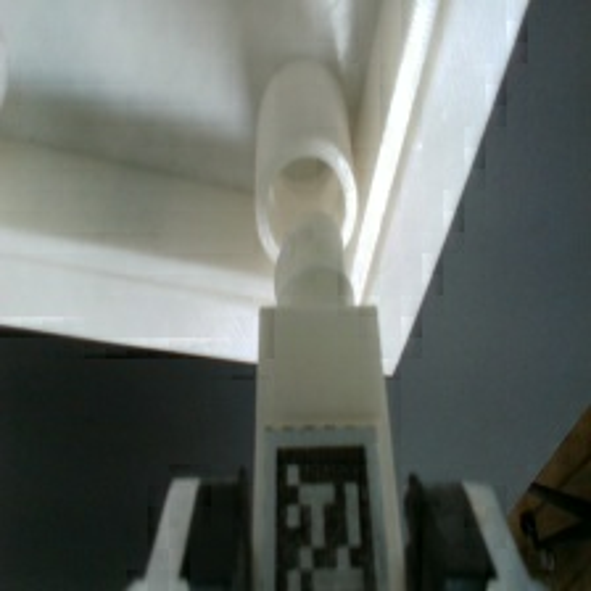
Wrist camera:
- Is the surface at column 320, row 117 at less than 23cm from the camera? Return a boolean.
- True
- Is the surface at column 368, row 320 at less than 18cm from the camera? Return a boolean.
- True
- Is the surface at column 426, row 441 at less than 12cm from the camera? Return a boolean.
- False
- Is the surface at column 296, row 138 at less than 20cm from the camera? Return a boolean.
- True
- Is the surface at column 441, row 381 at less than 9cm from the camera? Return a boolean.
- False
- Is the surface at column 312, row 328 at less than 4cm from the camera? Return a boolean.
- False
